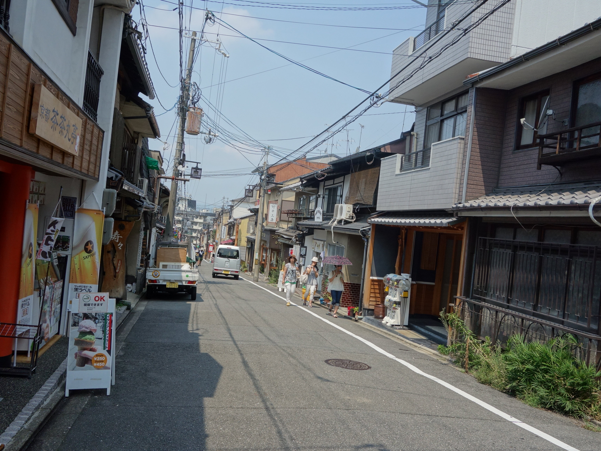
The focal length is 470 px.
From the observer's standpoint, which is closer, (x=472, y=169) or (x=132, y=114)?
(x=472, y=169)

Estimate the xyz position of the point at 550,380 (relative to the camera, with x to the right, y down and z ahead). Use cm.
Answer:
(395, 244, 754)

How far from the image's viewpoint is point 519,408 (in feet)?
24.3

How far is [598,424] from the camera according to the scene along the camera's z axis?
22.4ft

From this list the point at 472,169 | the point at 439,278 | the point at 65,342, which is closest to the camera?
the point at 65,342

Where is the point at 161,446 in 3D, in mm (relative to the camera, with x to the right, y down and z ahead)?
(-1451, 2305, 4885)

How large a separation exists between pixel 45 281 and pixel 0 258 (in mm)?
1767

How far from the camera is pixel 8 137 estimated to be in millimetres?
5054

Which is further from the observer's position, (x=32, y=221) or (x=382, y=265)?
(x=382, y=265)

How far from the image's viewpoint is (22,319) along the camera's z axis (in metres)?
7.29

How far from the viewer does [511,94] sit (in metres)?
11.9

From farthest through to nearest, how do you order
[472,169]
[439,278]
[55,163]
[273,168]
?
[273,168] > [439,278] > [472,169] > [55,163]

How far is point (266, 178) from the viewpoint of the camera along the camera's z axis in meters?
36.1

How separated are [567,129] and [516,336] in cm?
413

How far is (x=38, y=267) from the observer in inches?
328

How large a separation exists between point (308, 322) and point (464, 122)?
745 centimetres

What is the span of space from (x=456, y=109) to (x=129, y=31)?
9.11m

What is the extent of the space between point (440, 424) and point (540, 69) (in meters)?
7.94

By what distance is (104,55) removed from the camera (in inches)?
416

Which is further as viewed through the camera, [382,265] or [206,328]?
[382,265]

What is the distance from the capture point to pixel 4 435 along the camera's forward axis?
466 cm

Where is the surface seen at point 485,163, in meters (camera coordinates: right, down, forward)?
(4.68, -1.57, 12.04)

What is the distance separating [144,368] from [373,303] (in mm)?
10501
